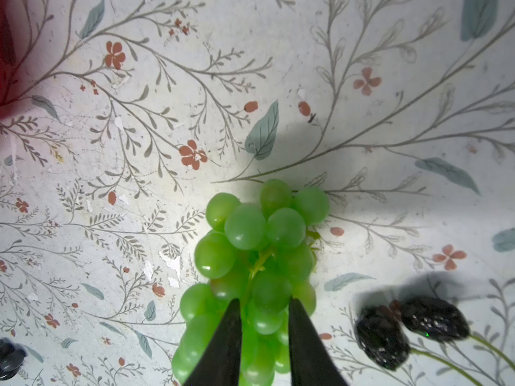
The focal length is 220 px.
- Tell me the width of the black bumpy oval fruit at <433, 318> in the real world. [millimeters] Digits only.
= 21
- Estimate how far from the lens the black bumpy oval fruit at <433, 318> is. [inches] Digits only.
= 4.5
